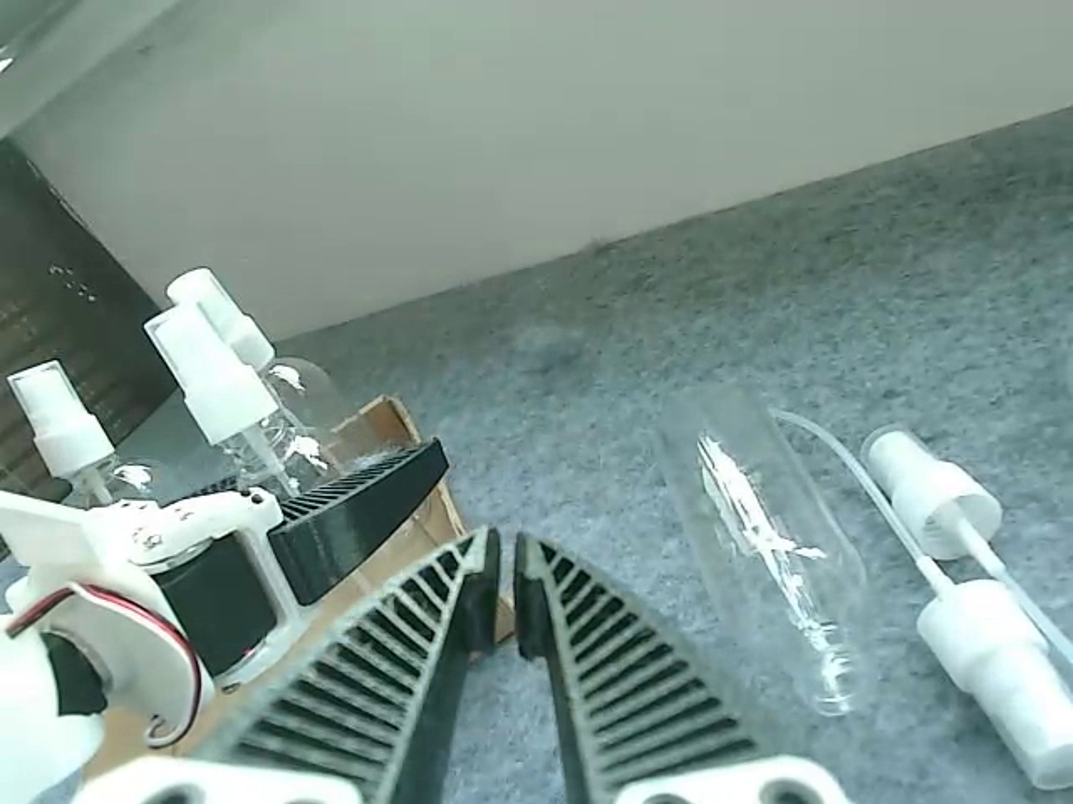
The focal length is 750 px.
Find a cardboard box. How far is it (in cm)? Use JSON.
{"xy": [433, 526], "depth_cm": 34.0}
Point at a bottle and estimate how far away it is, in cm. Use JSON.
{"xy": [277, 453], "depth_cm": 23.7}
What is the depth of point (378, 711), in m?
0.088
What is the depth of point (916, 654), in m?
0.195
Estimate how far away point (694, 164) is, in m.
0.432
